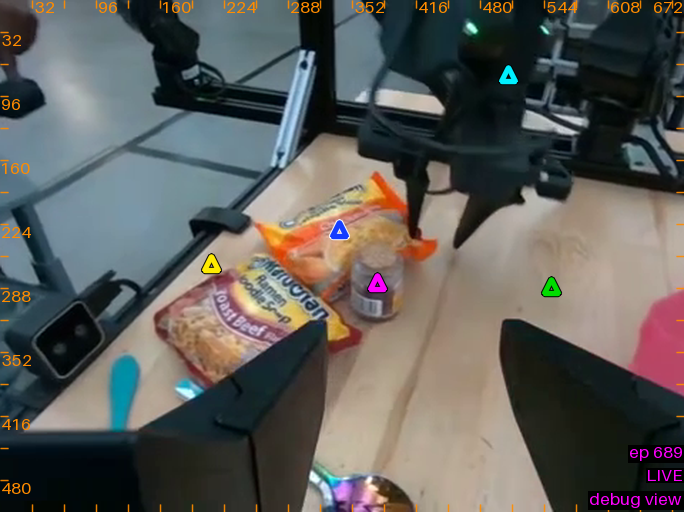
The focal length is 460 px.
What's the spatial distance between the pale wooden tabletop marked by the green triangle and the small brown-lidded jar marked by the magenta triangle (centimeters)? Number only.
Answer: 16.9
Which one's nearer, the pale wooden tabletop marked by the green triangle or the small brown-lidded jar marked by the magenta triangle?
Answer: small brown-lidded jar
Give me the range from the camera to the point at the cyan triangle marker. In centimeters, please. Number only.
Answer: 31.3
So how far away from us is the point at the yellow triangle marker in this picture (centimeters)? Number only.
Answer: 43.3
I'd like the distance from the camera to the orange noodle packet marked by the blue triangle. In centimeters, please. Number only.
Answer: 40.0
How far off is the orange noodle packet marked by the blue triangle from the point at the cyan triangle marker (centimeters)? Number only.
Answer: 17.9
